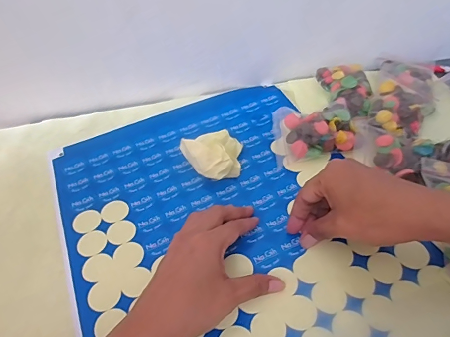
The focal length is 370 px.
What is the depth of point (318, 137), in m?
0.424
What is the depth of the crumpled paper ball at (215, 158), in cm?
41.9
